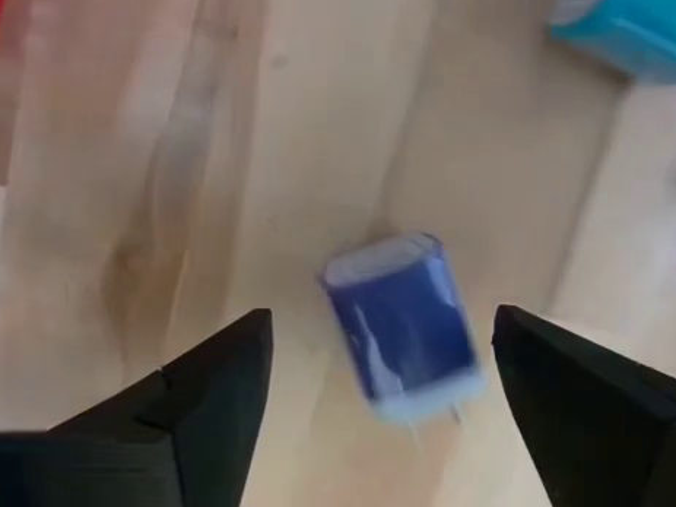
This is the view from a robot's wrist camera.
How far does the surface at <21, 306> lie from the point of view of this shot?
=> I'd say 4.9 in.
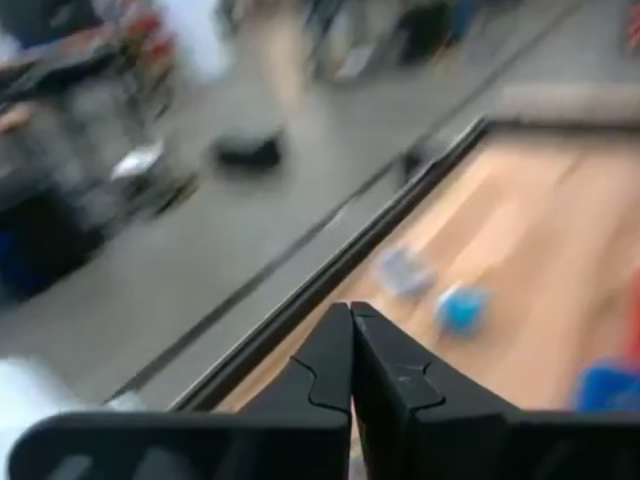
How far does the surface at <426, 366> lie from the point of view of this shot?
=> I'd say 2.8 in.
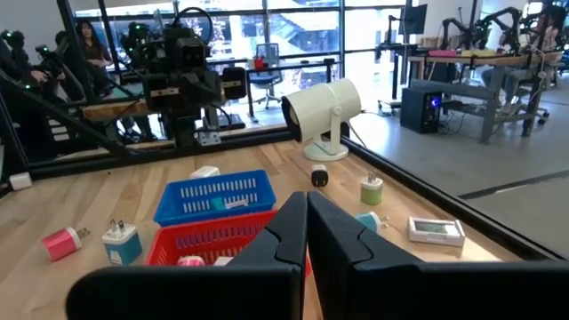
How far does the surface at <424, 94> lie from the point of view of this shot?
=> I'd say 121.6 in.
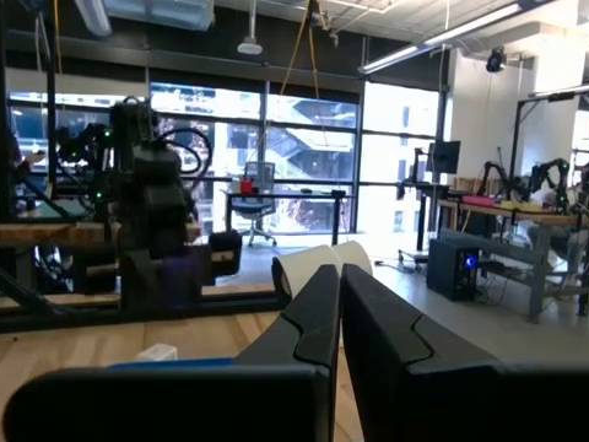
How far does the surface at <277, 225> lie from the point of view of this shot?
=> I'd say 183.6 in.
